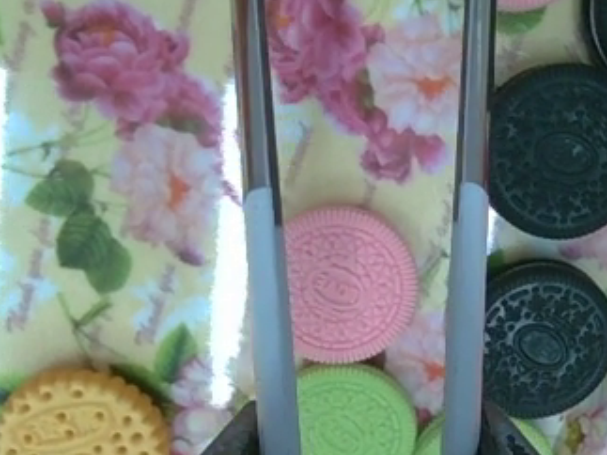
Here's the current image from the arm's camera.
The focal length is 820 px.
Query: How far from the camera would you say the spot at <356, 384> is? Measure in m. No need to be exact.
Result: 0.23 m
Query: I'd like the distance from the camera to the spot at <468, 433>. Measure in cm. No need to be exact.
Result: 12 cm
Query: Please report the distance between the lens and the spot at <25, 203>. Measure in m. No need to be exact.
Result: 0.23 m
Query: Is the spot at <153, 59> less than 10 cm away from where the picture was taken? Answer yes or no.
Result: No
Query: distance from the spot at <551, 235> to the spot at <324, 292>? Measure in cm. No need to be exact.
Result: 6 cm
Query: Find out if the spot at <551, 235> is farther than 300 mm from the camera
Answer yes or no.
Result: No
